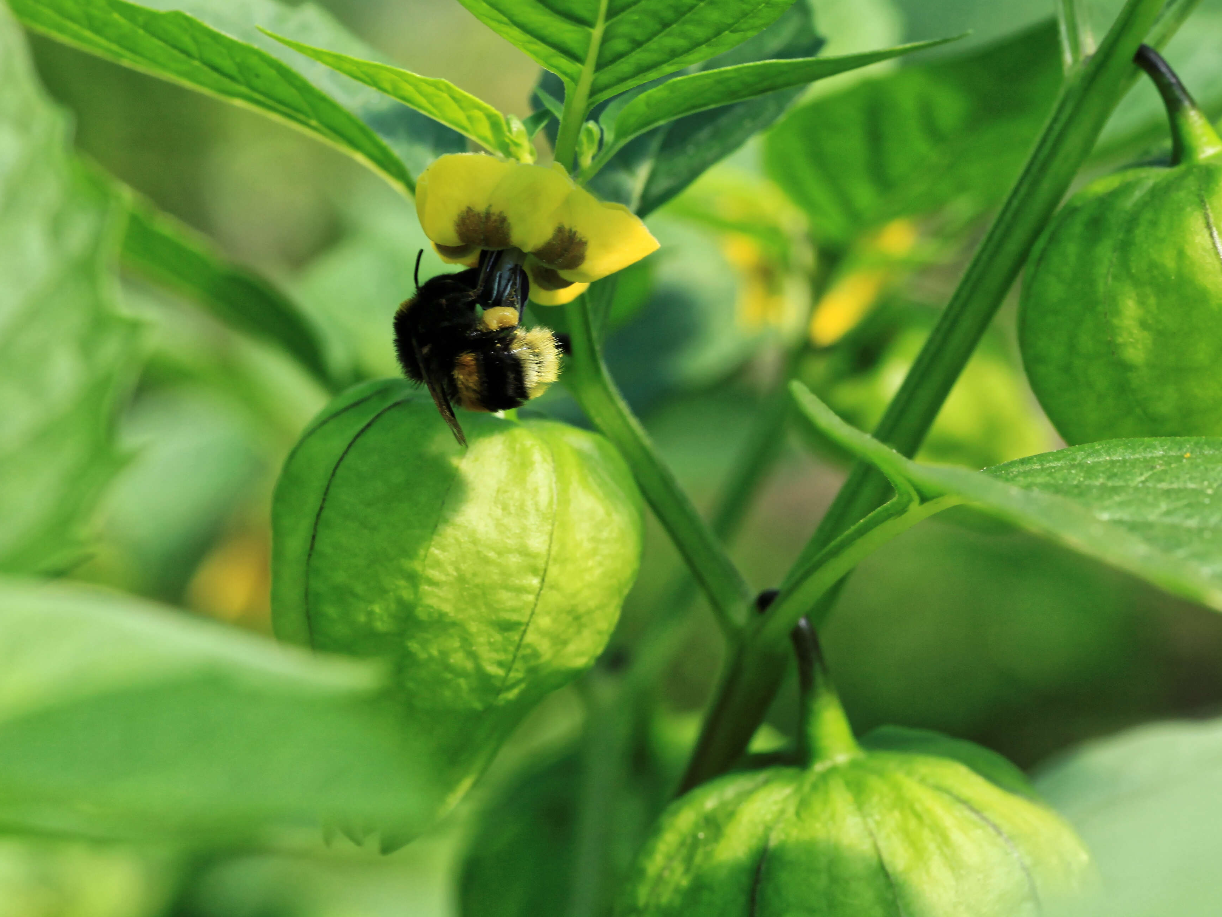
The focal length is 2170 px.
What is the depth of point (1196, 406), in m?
0.187
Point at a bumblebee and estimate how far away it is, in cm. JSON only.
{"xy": [475, 339], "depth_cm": 17.7}
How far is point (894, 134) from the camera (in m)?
0.254
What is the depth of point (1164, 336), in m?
0.187
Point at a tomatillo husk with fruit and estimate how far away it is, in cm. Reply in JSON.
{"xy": [452, 558], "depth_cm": 18.0}
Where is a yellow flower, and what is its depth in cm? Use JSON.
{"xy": [529, 222], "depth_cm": 17.7}
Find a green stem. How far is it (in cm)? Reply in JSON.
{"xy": [651, 472], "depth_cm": 19.5}
